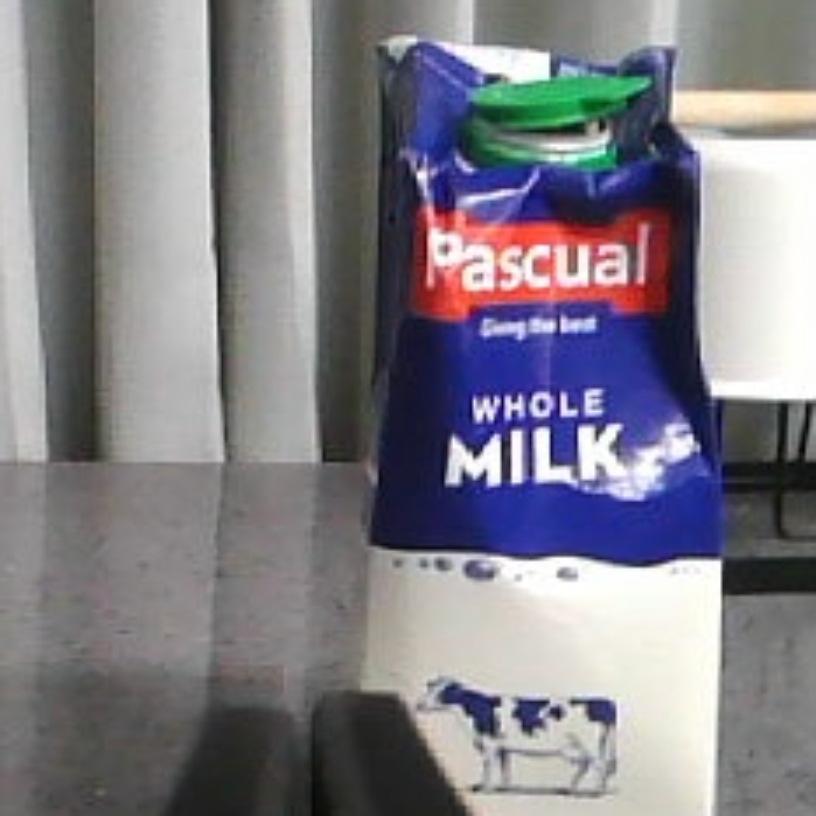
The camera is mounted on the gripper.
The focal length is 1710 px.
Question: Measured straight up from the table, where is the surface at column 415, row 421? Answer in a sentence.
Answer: The surface at column 415, row 421 is 134 millimetres above the table.

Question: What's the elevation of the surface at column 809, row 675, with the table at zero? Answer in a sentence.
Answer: Relative to the table, the height of the surface at column 809, row 675 is 0 millimetres.

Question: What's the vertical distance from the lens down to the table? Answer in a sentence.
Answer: The lens's height over the table is 210 millimetres.

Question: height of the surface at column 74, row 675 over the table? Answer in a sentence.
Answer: Relative to the table, the height of the surface at column 74, row 675 is 0 millimetres.

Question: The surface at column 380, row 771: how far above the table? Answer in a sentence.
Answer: The surface at column 380, row 771 is 165 millimetres above the table.

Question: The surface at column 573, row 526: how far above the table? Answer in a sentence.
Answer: Relative to the table, the height of the surface at column 573, row 526 is 114 millimetres.

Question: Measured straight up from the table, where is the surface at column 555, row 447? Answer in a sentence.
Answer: The surface at column 555, row 447 is 129 millimetres above the table.

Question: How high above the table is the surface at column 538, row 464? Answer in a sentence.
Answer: The surface at column 538, row 464 is 126 millimetres above the table.

